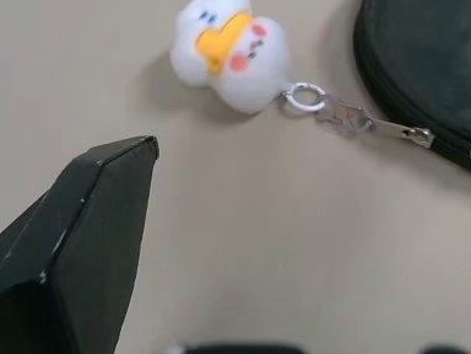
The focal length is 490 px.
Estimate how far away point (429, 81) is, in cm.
22.9
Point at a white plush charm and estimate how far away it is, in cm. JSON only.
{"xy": [229, 51], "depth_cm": 23.5}
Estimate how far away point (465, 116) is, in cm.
21.4
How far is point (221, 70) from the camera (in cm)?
23.8
